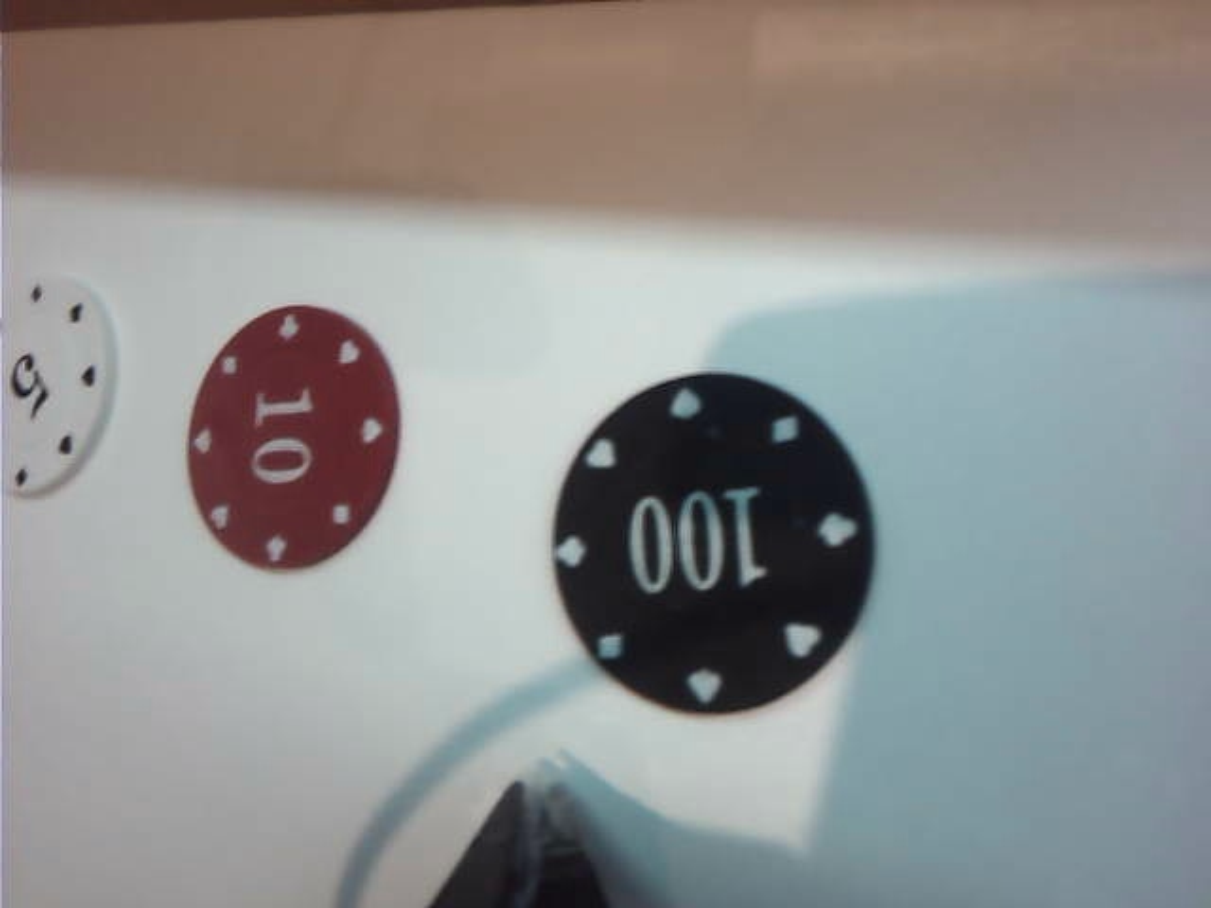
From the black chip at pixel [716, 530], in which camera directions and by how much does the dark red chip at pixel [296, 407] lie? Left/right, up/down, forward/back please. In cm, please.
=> 6.0 centimetres to the left, 1.6 centimetres up and 2.7 centimetres forward.
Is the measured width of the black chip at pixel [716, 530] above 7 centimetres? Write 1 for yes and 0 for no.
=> 0
